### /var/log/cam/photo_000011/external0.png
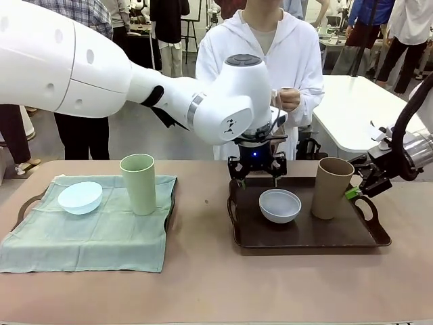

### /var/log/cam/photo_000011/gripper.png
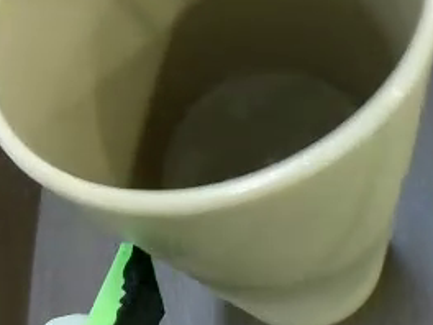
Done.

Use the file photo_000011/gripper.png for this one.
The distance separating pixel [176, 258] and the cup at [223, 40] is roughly 2.5 inches.
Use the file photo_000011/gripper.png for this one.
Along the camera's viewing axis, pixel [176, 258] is 4.1 inches out.
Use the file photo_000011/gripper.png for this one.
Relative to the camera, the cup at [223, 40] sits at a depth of 5.8 inches.
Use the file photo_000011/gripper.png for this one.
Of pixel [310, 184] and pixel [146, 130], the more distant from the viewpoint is pixel [146, 130].
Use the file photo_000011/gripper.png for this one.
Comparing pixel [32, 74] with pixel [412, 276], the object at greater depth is pixel [412, 276].
